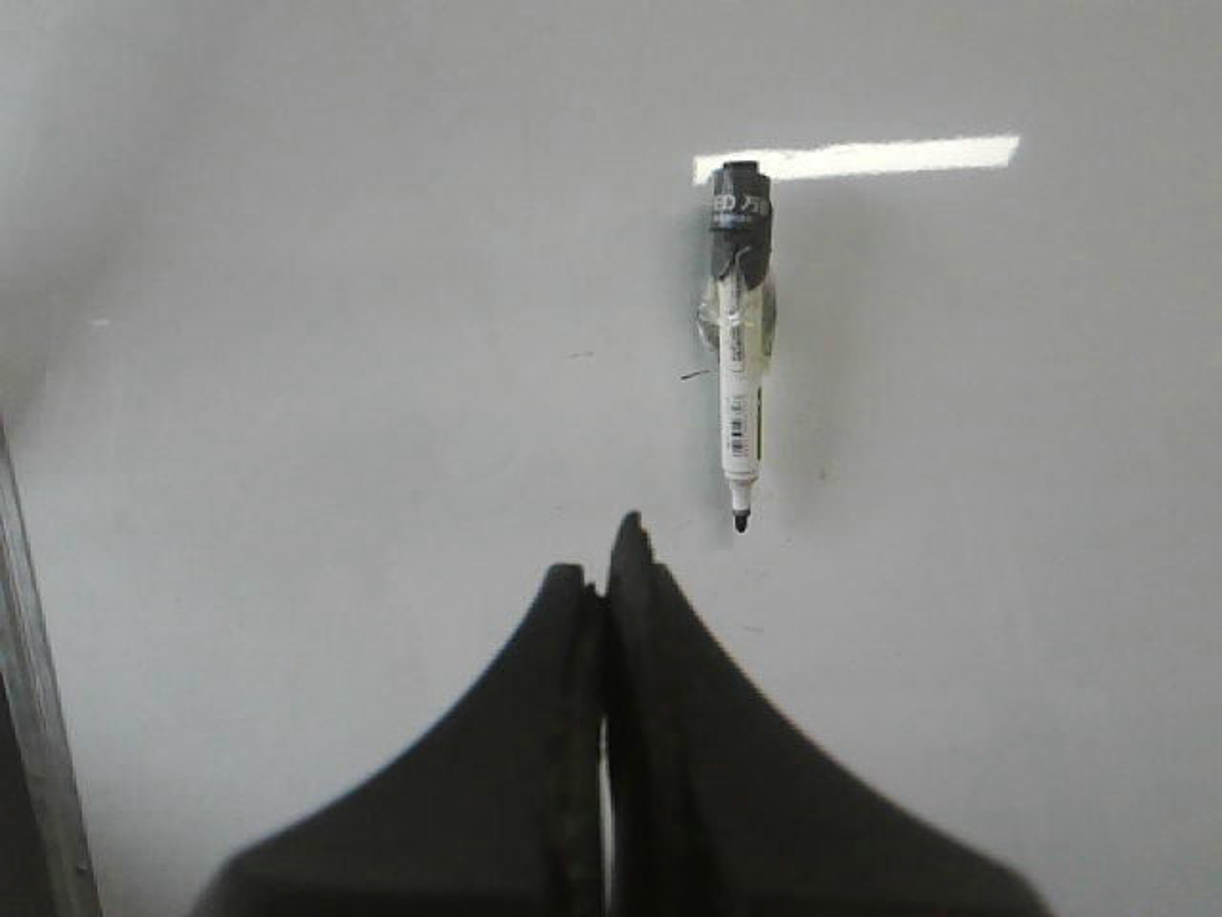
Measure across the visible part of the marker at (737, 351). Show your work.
Physical size ≈ 13.7 cm
Edges: (737, 161), (737, 530)
Size in the image = 530 - 161 = 369 px
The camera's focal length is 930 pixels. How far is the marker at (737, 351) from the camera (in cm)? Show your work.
Distance from the camera = focal length * physical size / size in the image = 930 * 13.7 / 369 = 34.5 cm
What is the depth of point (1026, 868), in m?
0.40
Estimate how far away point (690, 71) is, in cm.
33.8
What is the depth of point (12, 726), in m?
0.40
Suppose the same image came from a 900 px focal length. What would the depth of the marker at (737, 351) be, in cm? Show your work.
Distance from the camera = focal length * physical size / size in the image = 900 * 13.7 / 369 = 33.4 cm
